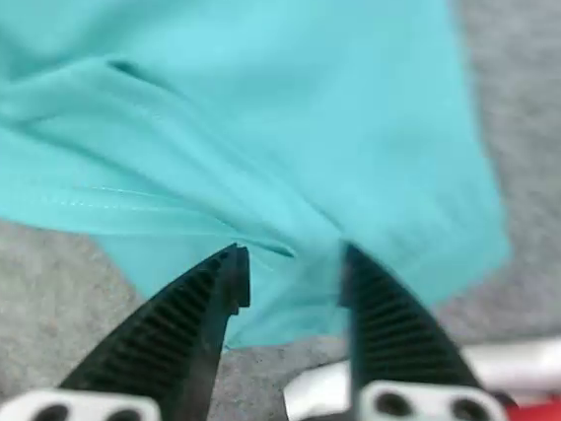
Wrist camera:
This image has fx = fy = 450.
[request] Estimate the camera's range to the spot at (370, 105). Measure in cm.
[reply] 15.6 centimetres
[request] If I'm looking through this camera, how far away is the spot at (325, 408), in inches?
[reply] 8.2 inches
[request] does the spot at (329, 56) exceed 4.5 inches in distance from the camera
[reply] yep
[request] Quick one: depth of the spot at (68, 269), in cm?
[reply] 19.0 centimetres
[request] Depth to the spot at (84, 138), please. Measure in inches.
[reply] 6.1 inches
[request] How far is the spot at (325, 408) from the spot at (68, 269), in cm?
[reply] 12.9 centimetres
